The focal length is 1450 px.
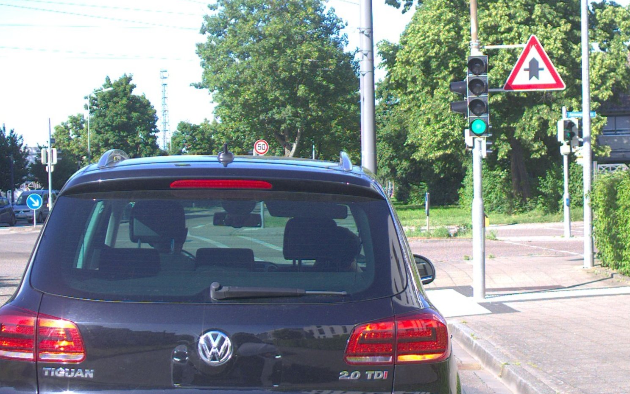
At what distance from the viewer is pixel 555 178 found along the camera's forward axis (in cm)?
5047

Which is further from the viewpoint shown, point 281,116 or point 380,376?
point 281,116

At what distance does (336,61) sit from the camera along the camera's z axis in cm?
6671

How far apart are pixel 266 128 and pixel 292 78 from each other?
298cm

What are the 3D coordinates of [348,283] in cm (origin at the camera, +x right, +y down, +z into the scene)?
(11, 29, 495)

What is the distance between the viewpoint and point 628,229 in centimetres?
2130

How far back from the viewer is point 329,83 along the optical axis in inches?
2639

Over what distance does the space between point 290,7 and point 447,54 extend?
19866 mm

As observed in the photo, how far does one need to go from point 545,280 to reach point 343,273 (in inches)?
689

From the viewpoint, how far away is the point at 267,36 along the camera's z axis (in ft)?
221

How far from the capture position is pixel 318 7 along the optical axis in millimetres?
66500

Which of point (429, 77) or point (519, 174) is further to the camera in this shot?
point (519, 174)

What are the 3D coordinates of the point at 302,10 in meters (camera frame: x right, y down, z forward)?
(-0.57, -8.56, 67.21)

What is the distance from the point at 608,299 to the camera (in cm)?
1854

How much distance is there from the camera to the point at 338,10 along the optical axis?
67783 mm

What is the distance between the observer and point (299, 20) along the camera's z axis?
2599 inches

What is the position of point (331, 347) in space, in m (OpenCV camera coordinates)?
(0.05, 0.49, 4.73)

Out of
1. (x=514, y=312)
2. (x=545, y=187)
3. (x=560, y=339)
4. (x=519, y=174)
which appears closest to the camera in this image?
(x=560, y=339)

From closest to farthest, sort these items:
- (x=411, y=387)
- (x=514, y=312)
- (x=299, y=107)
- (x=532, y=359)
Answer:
(x=411, y=387) → (x=532, y=359) → (x=514, y=312) → (x=299, y=107)

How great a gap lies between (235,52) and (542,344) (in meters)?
57.9

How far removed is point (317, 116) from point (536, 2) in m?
21.1

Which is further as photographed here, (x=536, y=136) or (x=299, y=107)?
(x=299, y=107)

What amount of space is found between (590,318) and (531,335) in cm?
176
